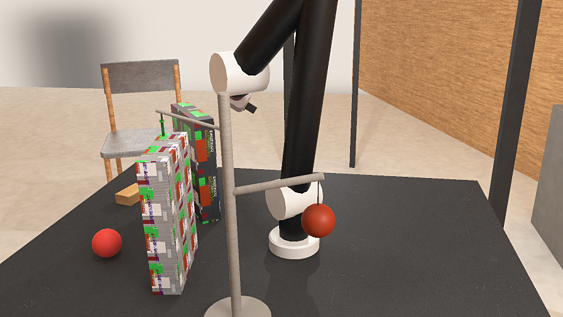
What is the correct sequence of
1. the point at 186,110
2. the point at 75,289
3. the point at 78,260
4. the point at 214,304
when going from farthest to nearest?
the point at 186,110 > the point at 78,260 > the point at 75,289 > the point at 214,304

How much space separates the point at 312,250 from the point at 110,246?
462mm

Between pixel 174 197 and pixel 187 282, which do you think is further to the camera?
pixel 187 282

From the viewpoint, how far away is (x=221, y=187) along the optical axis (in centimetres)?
144.7

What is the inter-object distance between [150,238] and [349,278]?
0.422 metres

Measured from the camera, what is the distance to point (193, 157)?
3.899 feet

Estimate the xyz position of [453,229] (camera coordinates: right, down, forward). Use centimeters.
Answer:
(43.9, 18.0, 117.7)

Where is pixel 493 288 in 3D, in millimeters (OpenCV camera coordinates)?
(435, 266, 946)

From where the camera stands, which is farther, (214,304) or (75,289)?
(75,289)

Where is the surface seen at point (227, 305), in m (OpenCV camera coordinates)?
(-0.104, 0.283, 0.886)

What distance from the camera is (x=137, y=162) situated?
84.3 centimetres

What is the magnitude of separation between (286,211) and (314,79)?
299mm

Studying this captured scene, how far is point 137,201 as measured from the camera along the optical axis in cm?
136.0

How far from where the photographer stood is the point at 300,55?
34.19 inches

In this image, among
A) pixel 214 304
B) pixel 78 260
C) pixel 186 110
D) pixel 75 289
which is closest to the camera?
pixel 214 304

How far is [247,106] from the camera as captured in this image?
46.34 inches

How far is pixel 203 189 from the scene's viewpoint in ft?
3.912

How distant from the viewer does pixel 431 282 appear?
0.967 metres

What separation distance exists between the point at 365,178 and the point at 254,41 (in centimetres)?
73.7

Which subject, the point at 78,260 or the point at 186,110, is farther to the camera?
the point at 186,110

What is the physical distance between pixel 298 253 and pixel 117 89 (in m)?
1.904

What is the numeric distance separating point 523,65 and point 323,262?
3.467 feet

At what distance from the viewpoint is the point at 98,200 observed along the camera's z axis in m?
1.375
